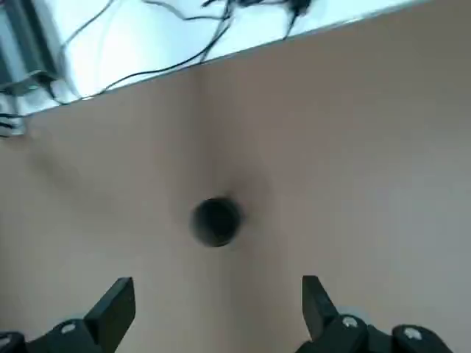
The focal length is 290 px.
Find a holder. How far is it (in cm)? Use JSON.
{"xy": [215, 220], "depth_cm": 60.4}
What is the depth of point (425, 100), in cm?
57.4
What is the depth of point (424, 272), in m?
0.567
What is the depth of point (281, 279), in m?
0.601
